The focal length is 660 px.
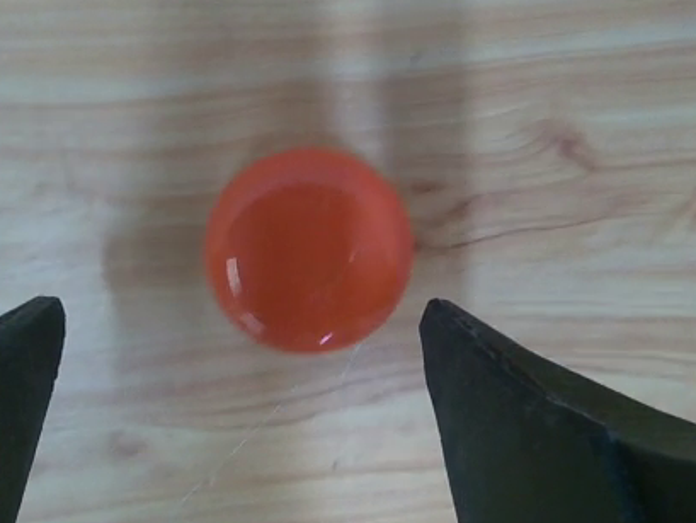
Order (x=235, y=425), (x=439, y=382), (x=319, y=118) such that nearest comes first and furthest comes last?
(x=439, y=382), (x=319, y=118), (x=235, y=425)

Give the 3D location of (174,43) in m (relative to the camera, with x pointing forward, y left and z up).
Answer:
(0.154, 0.042, 0.053)

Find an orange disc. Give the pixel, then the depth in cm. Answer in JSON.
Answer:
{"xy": [308, 249], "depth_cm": 14.9}

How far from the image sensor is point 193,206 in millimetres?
165

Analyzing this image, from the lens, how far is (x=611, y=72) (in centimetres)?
16.7

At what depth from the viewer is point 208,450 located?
184 mm

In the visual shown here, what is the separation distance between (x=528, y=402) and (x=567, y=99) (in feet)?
0.320

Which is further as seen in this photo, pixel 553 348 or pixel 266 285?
pixel 553 348

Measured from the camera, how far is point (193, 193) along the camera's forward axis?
0.164 m

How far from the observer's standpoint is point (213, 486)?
0.614 feet

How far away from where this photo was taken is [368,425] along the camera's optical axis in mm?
187

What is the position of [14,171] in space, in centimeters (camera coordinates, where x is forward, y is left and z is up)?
(15.7, 8.4, 2.3)

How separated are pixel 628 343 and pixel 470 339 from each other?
0.277 ft

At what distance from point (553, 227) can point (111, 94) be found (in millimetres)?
117

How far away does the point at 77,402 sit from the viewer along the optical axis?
17.6 cm

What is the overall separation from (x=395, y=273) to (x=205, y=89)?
0.064 m

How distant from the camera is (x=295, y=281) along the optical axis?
15.1 cm

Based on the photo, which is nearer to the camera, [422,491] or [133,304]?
[133,304]
